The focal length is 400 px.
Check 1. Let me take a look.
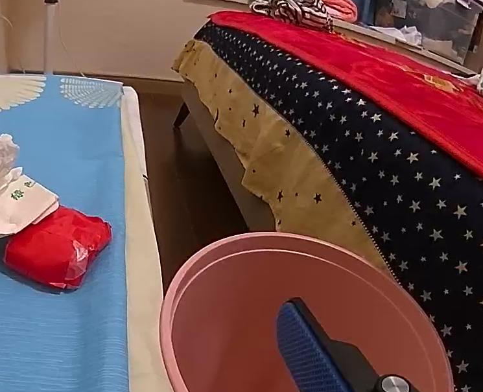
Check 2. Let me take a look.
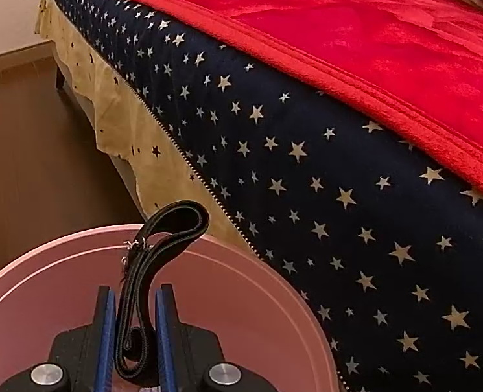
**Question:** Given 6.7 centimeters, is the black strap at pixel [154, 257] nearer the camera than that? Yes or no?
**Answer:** no

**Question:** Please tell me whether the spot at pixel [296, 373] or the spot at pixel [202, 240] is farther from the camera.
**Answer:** the spot at pixel [202, 240]

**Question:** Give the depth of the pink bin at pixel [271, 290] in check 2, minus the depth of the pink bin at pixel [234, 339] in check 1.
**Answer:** -13.3 centimeters

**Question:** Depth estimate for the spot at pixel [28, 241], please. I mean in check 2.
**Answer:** 73.2 centimeters

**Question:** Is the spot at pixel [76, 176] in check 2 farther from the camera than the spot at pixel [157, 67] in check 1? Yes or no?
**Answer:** no

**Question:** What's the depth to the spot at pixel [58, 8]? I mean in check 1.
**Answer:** 137.1 centimeters

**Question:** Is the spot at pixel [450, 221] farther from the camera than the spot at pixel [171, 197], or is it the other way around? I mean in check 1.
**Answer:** the spot at pixel [171, 197]

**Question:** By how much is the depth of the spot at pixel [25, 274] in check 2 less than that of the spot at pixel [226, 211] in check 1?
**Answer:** 83.3 centimeters

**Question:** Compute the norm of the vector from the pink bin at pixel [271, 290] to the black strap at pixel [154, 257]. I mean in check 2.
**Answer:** 16.4 centimeters

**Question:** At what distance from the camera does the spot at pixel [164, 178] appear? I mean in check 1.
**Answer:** 116.6 centimeters

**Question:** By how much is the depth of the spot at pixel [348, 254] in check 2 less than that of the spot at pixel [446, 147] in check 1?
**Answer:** 13.7 centimeters

